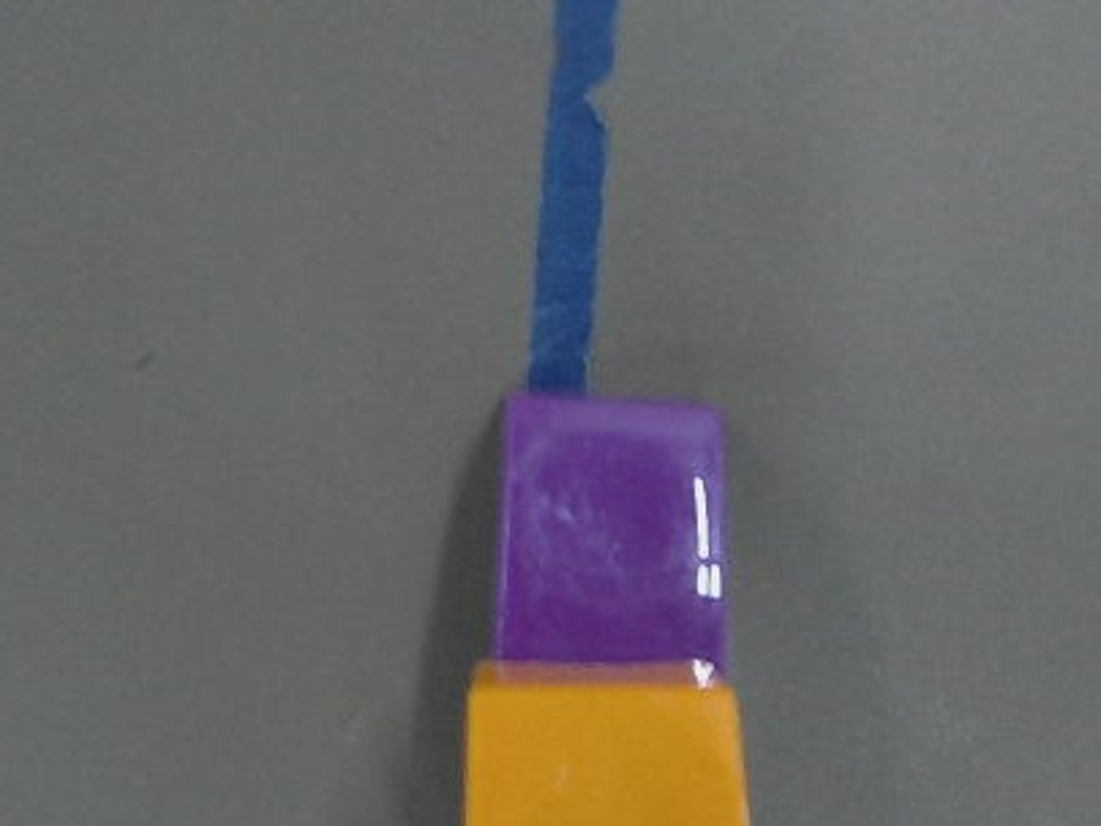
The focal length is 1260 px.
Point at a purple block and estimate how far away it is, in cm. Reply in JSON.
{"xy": [614, 483], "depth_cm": 17.9}
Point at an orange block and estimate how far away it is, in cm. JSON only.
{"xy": [609, 816], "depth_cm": 14.5}
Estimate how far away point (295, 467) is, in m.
0.20
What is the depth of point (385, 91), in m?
0.20
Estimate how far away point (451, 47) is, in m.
0.20
